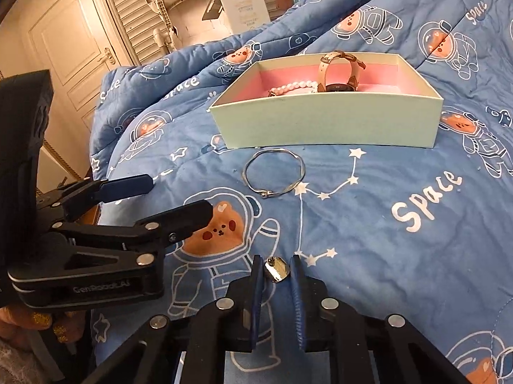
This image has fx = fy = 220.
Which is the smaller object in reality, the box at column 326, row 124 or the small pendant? small pendant
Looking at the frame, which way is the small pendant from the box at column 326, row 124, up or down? down
